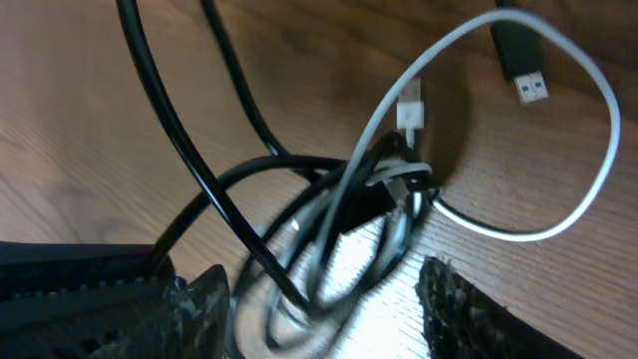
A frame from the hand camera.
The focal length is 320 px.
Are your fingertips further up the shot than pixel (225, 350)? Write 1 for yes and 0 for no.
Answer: 1
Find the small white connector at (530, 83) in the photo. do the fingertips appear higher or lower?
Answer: lower
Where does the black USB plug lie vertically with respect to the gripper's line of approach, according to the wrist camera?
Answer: up by 6.8 cm
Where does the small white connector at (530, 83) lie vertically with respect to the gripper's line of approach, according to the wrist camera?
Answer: up by 5.0 cm
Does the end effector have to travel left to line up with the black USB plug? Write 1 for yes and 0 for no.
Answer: 0
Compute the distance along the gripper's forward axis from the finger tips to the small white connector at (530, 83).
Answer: 8.2 cm
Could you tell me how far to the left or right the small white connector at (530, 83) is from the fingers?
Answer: right by 9.9 cm
